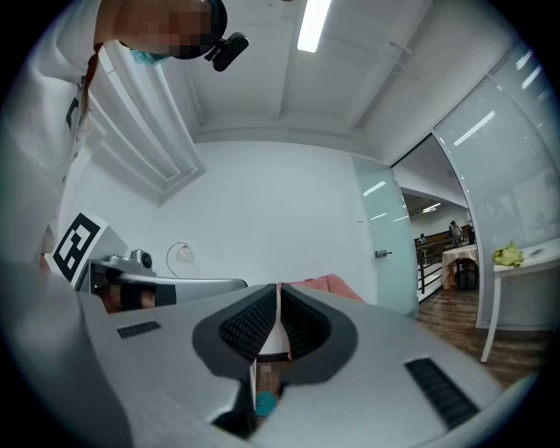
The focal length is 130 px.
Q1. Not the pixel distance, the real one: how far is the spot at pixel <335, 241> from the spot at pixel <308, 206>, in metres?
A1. 0.459 m or so.

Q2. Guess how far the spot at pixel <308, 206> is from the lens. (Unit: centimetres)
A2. The spot at pixel <308, 206> sits about 136.8 cm away.

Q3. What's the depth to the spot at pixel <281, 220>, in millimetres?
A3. Depth: 1290 mm.

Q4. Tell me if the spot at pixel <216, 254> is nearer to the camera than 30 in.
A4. No.

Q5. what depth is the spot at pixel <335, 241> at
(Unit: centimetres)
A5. That's 130.4 cm.

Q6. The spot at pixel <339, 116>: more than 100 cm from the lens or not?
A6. Yes.

